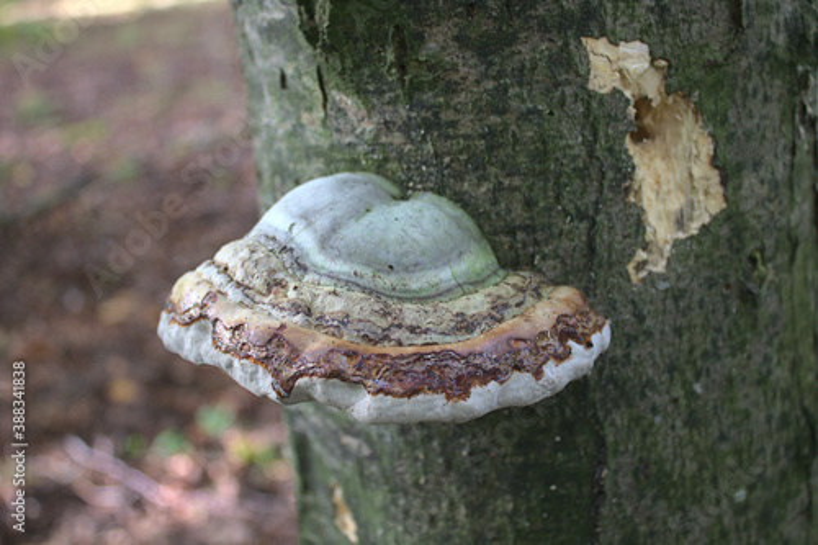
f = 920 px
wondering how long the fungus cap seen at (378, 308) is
Around 190 millimeters, longest side.
